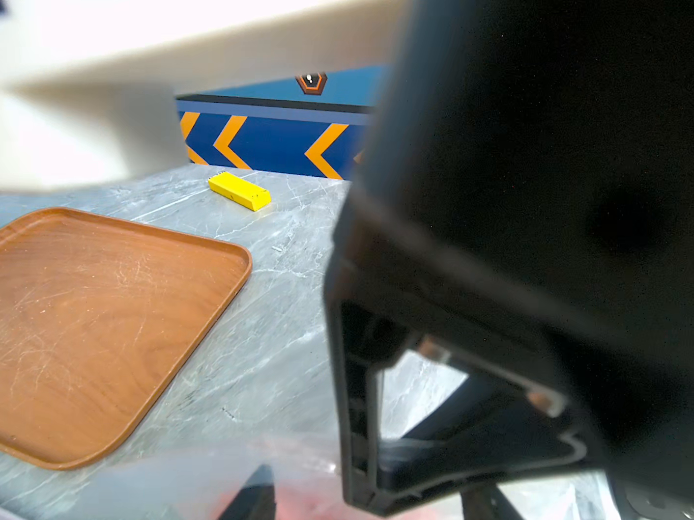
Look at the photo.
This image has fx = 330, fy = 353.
If this photo were rotated 180 degrees, would the wooden tray near x=61, y=320 end up right of centre? Yes.
To measure how far the yellow block near x=245, y=193 is from the gripper, holding the tape's zero end at the yellow block near x=245, y=193, which way would the tape run as seen from the camera, left or right? Right.
If the left and right halves of the photo were swapped, would the wooden tray near x=61, y=320 end up in the left half? No.
